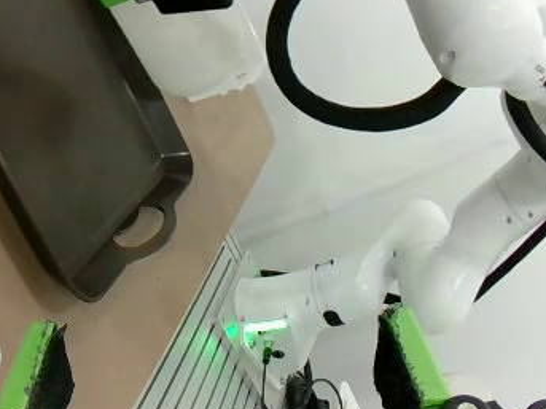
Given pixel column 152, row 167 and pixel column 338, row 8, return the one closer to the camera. pixel column 152, row 167
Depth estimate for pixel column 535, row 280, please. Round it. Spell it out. six feet
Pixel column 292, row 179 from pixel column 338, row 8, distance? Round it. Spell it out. two feet
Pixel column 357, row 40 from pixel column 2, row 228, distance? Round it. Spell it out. four feet
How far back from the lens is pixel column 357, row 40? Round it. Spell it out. five feet
